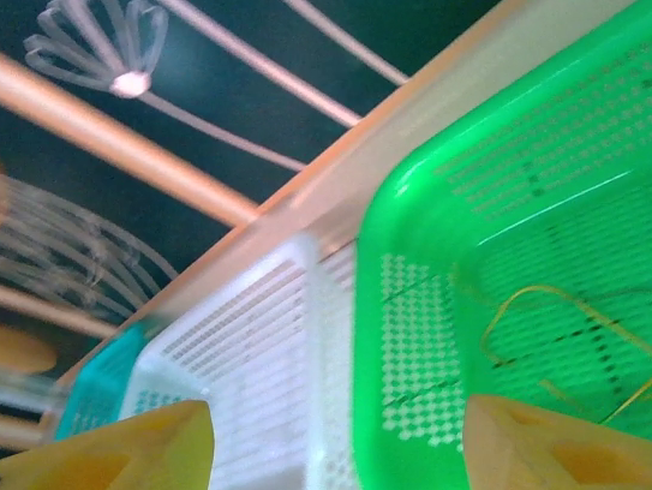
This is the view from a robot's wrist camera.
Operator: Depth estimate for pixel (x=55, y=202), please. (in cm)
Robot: 49.4
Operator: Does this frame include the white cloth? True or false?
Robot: false
